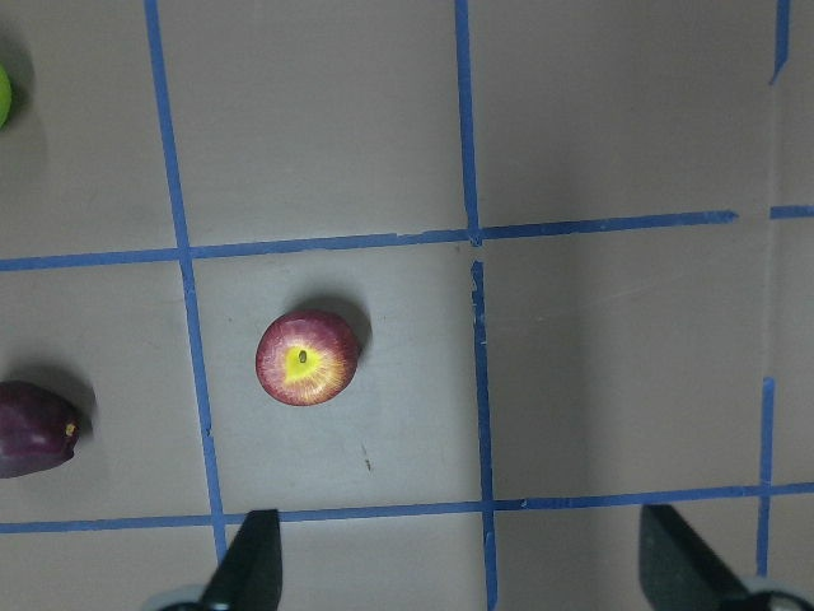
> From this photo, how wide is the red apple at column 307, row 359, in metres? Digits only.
0.076
